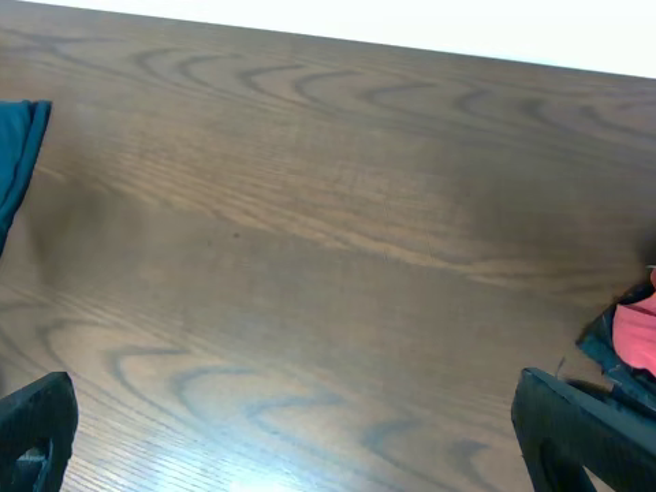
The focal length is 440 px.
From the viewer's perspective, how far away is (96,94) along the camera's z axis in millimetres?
711

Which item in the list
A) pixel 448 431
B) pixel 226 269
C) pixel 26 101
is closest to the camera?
pixel 448 431

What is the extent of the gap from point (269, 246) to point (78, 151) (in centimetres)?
36.1

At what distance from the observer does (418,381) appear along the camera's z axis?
20.33 inches

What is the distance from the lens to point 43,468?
0.266 ft

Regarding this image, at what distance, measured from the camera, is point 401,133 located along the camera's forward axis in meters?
0.642

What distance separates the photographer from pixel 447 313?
543 mm

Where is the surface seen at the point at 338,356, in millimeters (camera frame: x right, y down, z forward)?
(11, 131, 532)

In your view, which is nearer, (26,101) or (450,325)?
(450,325)

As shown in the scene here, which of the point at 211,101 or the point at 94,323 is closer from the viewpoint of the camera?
the point at 94,323

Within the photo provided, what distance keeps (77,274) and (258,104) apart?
365 millimetres

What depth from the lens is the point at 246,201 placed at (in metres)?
0.617

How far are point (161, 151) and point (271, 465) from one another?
1.528 ft

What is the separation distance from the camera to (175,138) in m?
0.666

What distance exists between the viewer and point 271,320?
552mm

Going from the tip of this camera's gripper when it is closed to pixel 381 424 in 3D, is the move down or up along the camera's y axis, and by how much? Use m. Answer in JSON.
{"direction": "down", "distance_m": 0.165}

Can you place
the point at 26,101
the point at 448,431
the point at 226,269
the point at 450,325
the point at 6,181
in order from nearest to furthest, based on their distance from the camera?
the point at 448,431 < the point at 450,325 < the point at 226,269 < the point at 6,181 < the point at 26,101

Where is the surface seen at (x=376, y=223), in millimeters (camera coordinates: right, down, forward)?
(62, -30, 592)

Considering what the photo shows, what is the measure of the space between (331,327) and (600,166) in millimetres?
409

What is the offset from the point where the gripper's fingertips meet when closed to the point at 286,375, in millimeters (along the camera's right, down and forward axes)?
(-42, 120, 433)

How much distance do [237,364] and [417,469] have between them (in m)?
0.233

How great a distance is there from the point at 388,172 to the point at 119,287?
15.75 inches

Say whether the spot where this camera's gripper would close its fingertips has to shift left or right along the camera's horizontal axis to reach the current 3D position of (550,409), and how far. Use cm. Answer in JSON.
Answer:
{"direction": "right", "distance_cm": 4.9}

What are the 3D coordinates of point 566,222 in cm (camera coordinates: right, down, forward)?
(29.6, -3.0, 57.7)

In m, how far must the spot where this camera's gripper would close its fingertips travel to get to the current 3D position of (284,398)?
0.449

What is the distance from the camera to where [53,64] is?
74.4cm

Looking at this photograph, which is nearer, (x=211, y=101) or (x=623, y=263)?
(x=623, y=263)
